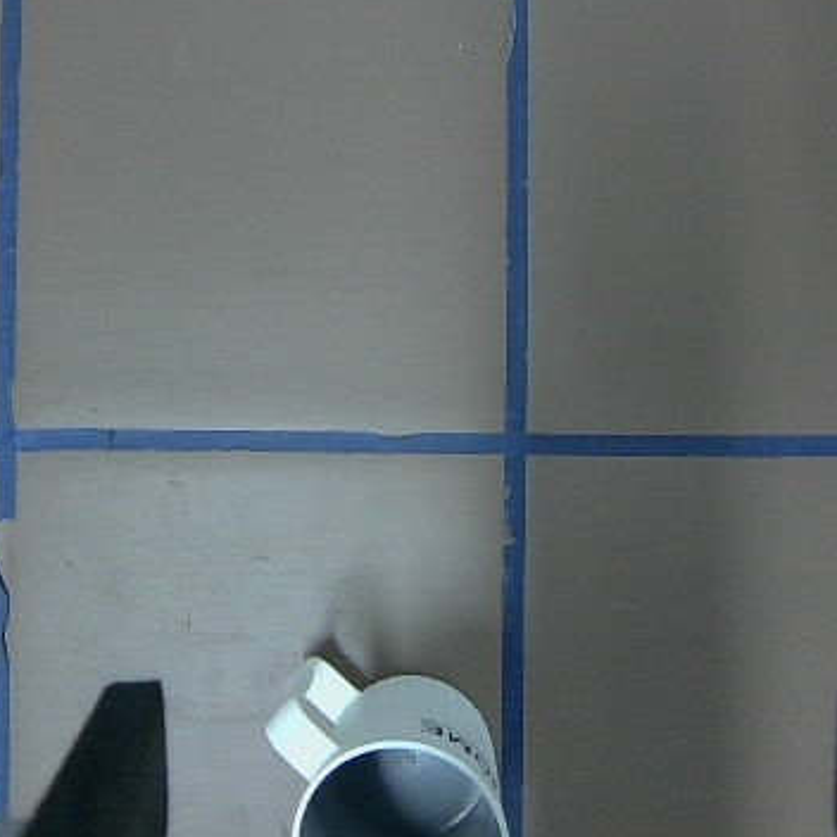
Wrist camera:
the cup at (388, 821) offset above or below gripper aim (wrist camera) (mm) = down 217
forward gap from the jaw tips along the gripper's pointing direction to the cup at (388, 821) (mm) = 330
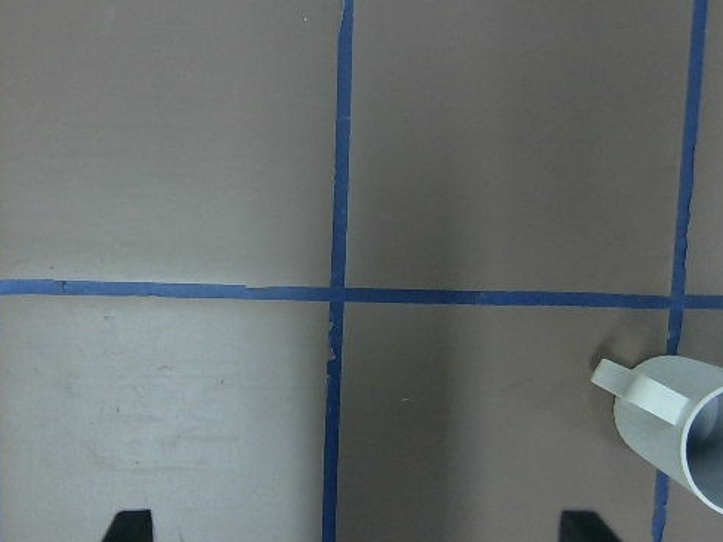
forward gap from the jaw tips along the gripper's pointing direction to the cup (mm) = 233
